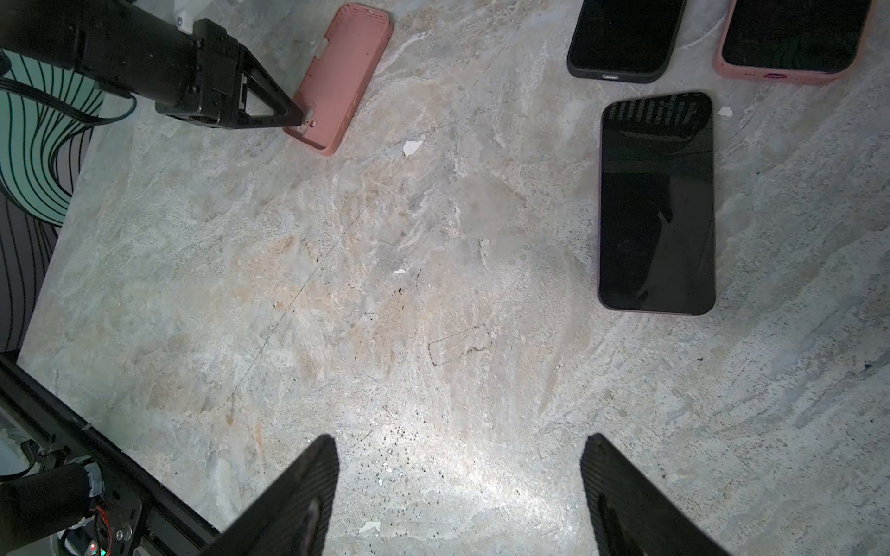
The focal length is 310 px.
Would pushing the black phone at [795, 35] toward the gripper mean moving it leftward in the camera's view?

yes

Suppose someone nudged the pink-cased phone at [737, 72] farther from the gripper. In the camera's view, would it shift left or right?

right

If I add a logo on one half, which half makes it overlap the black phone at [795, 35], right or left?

right

